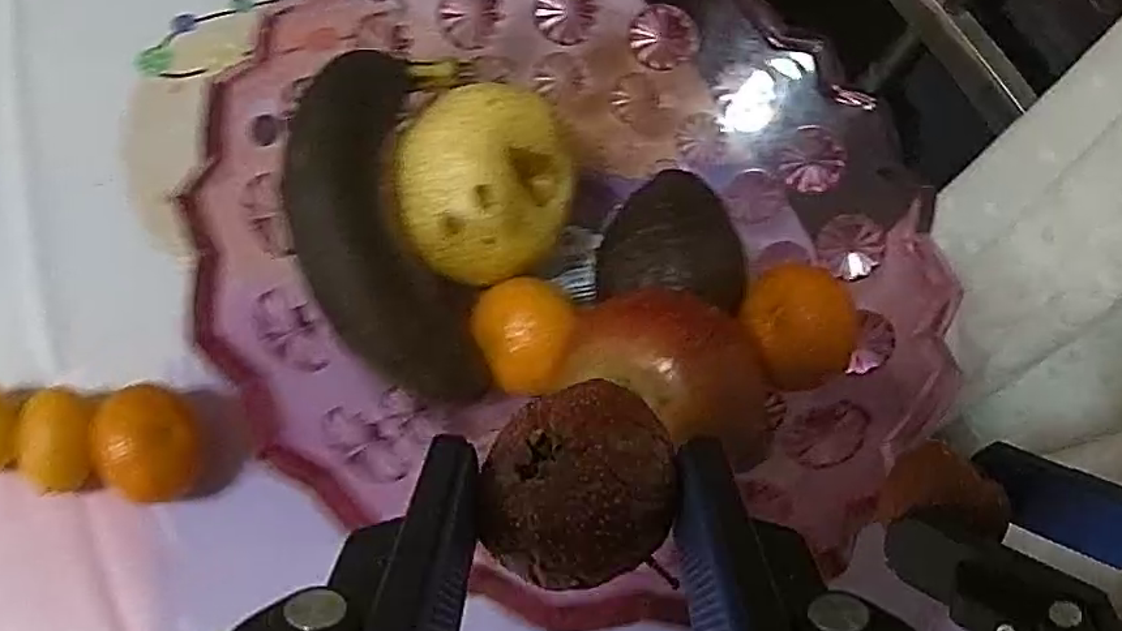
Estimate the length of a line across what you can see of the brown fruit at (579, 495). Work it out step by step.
Physical size ≈ 3.2 cm
Endpoints: (579, 383), (579, 589)
Apparent size = 589 - 383 = 206 px
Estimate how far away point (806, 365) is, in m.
0.267
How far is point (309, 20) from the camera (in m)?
0.274
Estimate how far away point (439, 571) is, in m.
0.089
